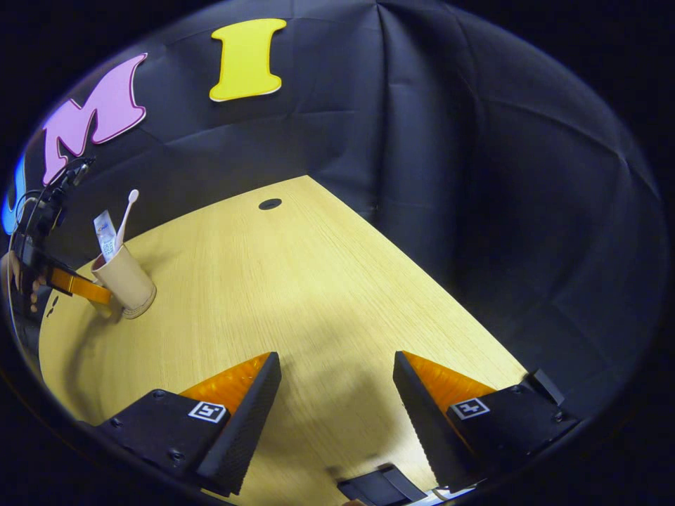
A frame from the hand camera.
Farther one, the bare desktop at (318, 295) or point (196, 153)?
point (196, 153)
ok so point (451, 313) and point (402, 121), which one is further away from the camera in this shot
point (402, 121)
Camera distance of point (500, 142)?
29.8 centimeters
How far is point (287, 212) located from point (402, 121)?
35.5 centimeters
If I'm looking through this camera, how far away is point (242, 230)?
41.0 centimeters
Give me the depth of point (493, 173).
35.0 centimeters
